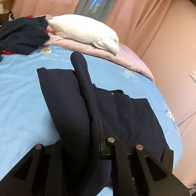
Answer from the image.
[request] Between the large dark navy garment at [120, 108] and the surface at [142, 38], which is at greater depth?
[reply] The surface at [142, 38].
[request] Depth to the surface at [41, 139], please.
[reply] Around 17.1 cm.
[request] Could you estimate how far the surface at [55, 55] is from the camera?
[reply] Around 45.1 cm.
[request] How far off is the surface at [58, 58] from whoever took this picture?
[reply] Around 44.4 cm.
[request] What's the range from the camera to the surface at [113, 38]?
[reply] Around 59.8 cm.
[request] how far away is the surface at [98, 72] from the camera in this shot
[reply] Around 48.7 cm.
